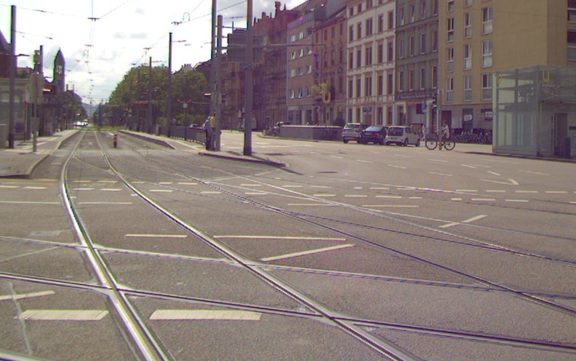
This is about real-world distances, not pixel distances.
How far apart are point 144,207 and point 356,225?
381 cm

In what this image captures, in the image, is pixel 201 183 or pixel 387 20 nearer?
pixel 201 183

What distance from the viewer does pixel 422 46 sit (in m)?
61.7

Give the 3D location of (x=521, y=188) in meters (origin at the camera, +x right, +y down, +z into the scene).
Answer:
(5.43, 0.19, 14.47)

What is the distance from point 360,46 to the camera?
76.6 meters

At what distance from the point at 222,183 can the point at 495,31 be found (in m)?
41.0

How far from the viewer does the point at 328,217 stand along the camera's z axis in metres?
10.0

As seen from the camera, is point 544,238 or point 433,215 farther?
point 433,215

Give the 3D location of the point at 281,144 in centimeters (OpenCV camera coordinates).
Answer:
(-32, -202, 3702)

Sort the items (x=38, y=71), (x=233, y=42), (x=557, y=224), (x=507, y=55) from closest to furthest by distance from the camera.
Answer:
(x=557, y=224)
(x=38, y=71)
(x=233, y=42)
(x=507, y=55)

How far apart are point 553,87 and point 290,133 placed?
39264mm

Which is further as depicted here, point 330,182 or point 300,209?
point 330,182

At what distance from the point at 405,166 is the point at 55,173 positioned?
35.4ft

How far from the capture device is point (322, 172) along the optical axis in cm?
1941

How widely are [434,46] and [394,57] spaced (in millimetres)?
8839

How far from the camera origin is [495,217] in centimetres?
995

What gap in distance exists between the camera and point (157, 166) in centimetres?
2033

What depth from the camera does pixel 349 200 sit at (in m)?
11.8

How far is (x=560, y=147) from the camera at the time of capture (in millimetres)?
30511

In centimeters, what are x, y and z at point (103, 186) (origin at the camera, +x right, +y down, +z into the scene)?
(-407, 10, 1452)

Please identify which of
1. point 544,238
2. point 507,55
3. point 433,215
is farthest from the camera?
point 507,55

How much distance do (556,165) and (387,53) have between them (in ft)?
163

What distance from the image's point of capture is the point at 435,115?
59.8 meters
